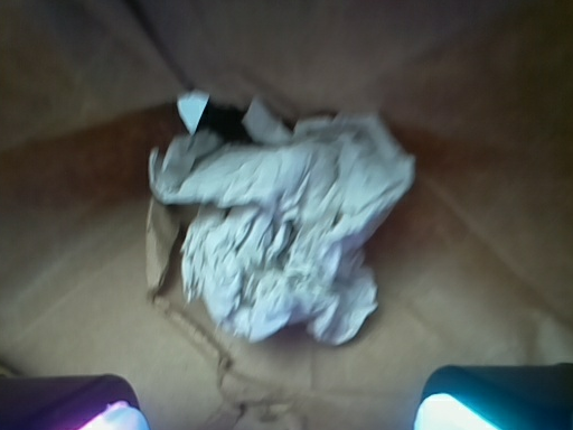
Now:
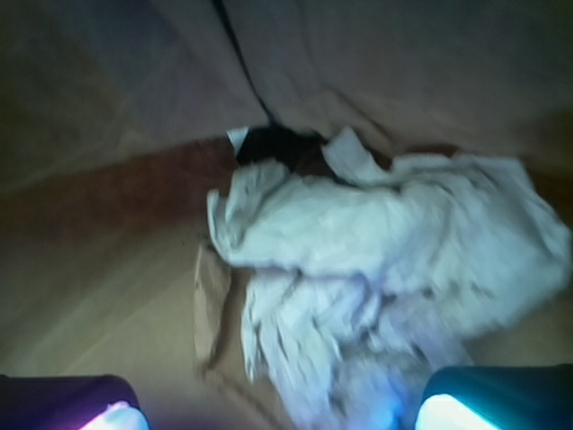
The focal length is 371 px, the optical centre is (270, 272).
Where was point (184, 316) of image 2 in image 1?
[143, 266]
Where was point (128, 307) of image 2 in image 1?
[97, 261]
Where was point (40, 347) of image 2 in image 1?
[23, 296]
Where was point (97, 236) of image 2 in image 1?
[74, 205]
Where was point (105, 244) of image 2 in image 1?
[81, 212]
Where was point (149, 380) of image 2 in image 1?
[112, 316]
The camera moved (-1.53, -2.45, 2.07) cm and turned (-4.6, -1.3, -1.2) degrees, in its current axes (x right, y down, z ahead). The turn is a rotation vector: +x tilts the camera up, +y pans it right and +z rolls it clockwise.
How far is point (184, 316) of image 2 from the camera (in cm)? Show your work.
In image 1: (143, 266)
Lens distortion: small
Corrected for the turn = (143, 266) rotated by (4.6, 1.3, 1.2) degrees = (152, 234)
Parallax in y = 234 - 316 = -82 px
Pixels from centre = 234 - 272 = -38 px
Depth = (focal length * move down - pixels from centre * move ahead) / parallax = (371 * (-2.45) - (-38) * 2.07) / (-82) = (-908.95 - (-78.66)) / (-82) = -830.29 / (-82) = 10.1 cm
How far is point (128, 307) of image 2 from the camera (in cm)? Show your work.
In image 1: (97, 261)
Lens distortion: small
Corrected for the turn = (97, 261) rotated by (4.6, 1.3, 1.2) degrees = (107, 228)
Parallax in y = 228 - 307 = -79 px
Pixels from centre = 228 - 272 = -44 px
Depth = (focal length * move down - pixels from centre * move ahead) / parallax = (371 * (-2.45) - (-44) * 2.07) / (-79) = (-908.95 - (-91.08)) / (-79) = -817.87 / (-79) = 10.4 cm
